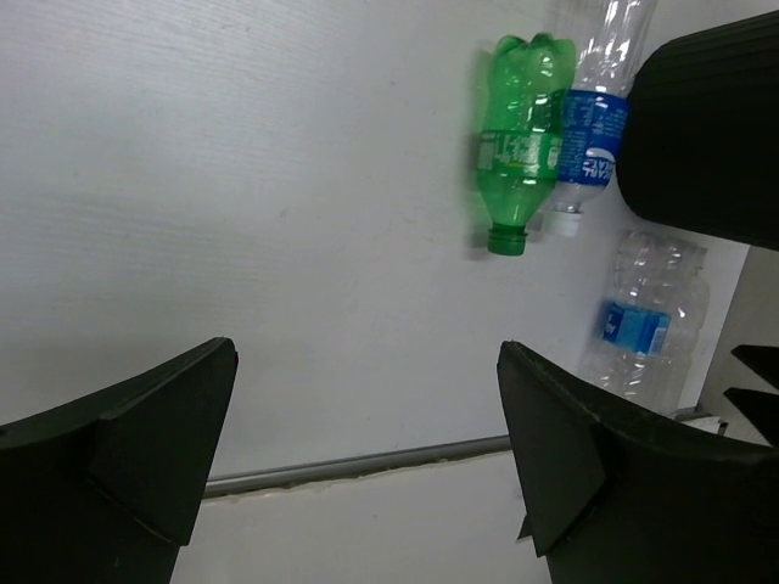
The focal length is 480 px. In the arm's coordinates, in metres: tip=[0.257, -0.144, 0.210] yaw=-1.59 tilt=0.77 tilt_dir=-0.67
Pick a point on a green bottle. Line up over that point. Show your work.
Green bottle: at (531, 78)
Spot straight below the gripper: (222, 247)
Offset right in the picture ≈ 0.209 m
Offset up in the picture ≈ 0.109 m
Picture right, in the arm's axes = (cos(yaw), sin(yaw)) = (cos(-1.59), sin(-1.59)) = (-0.019, -1.000)
Picture up, in the arm's axes = (-sin(yaw), cos(yaw)) = (1.000, -0.019)
Move = offset right · picture right + offset up · picture up = 0.209 · (-0.019, -1.000) + 0.109 · (1.000, -0.019) = (0.105, -0.211) m
New position = tip + move = (0.257, -0.144) + (0.105, -0.211) = (0.362, -0.355) m
Length of the move = √(0.105² + (-0.211)²) = 0.236 m
Lined up before the move (within 0.02 m)? 0.236 ≥ 0.02, so no
